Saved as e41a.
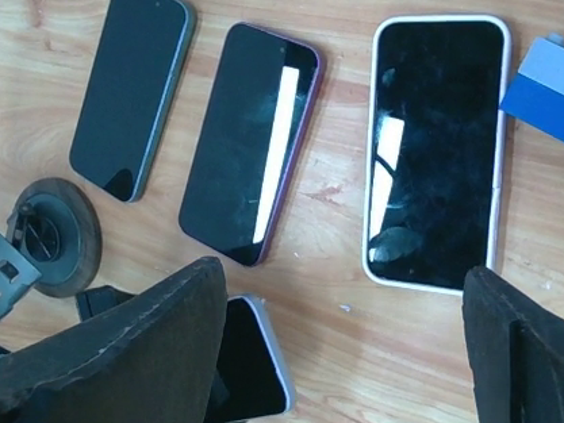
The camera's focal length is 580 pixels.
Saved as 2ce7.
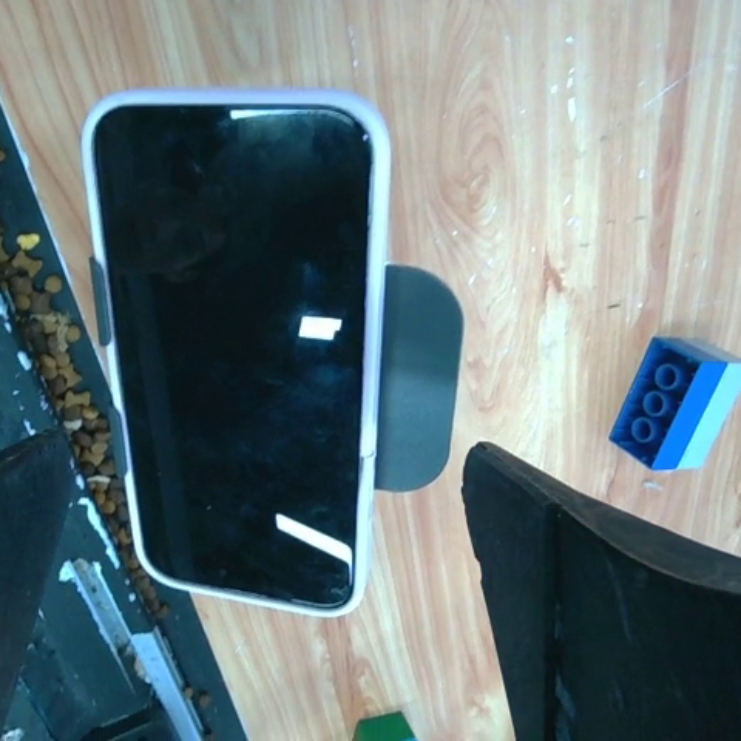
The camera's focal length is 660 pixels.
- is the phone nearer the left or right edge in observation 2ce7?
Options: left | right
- left
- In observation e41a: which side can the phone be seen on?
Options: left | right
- right
